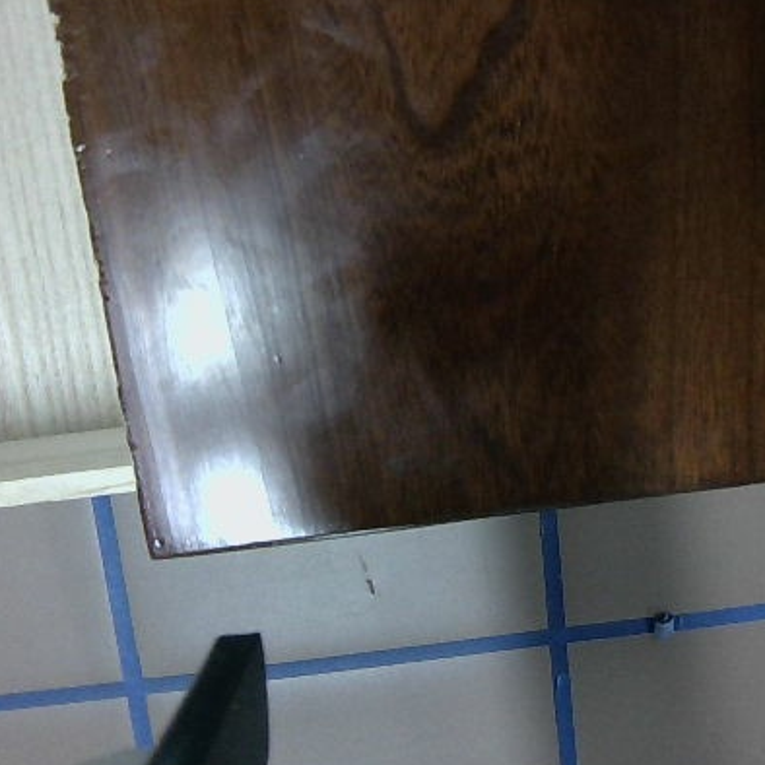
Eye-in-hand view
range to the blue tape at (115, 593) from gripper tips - 405 mm
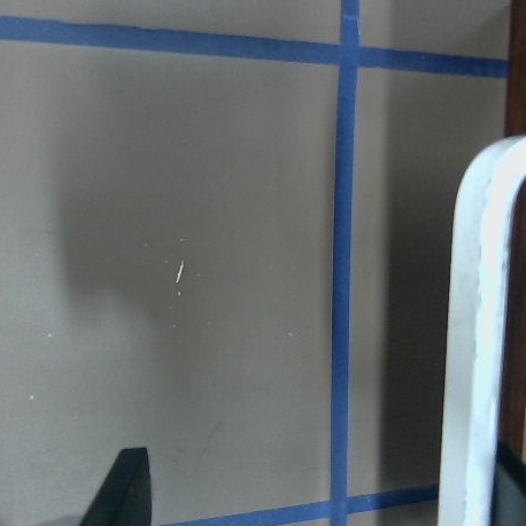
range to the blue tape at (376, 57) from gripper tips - 201 mm
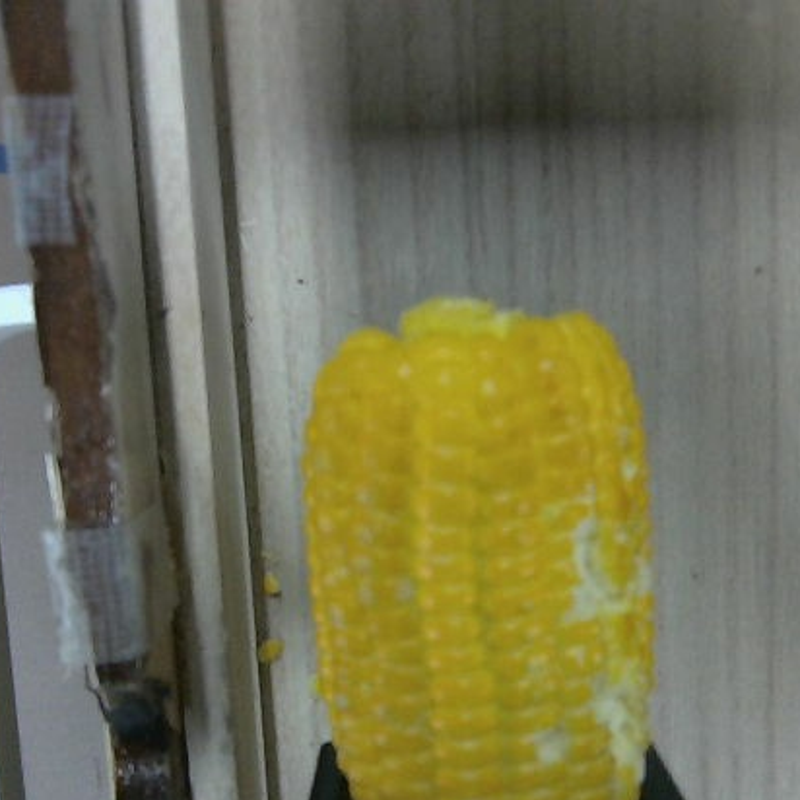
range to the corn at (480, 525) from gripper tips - 59 mm
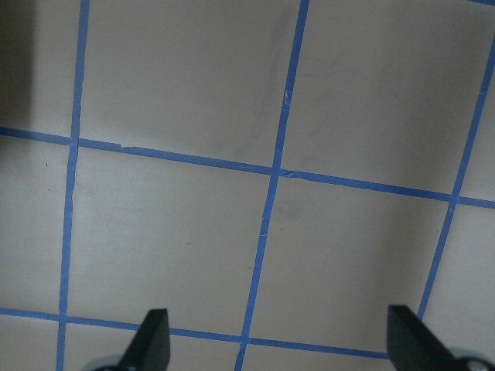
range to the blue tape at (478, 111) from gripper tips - 432 mm
